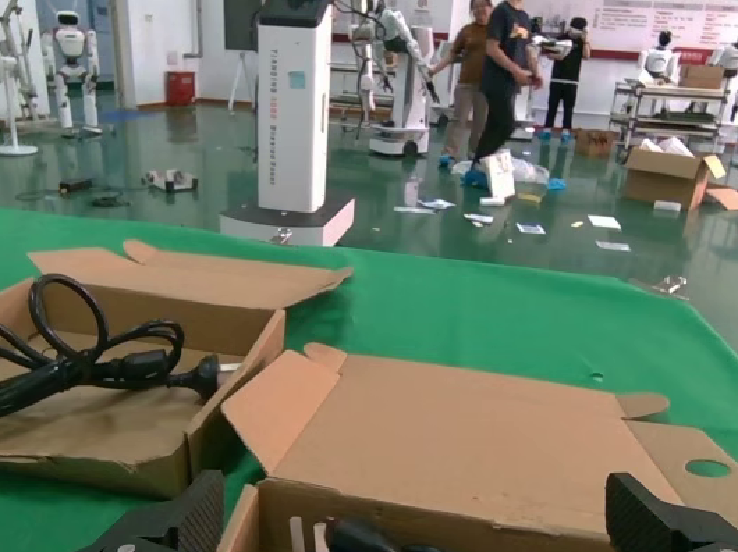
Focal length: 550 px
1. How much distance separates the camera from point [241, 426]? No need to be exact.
32 centimeters
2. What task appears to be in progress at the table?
Items such as a black cable appear to be being packed into or unpacked from cardboard boxes.
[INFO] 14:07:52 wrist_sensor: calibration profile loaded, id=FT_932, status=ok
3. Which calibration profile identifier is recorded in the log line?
FT_932
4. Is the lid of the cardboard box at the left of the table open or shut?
It is open.
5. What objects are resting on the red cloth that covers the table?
The cloth is green; cardboard boxes rest on it.
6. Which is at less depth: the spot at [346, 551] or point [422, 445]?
The spot at [346, 551]
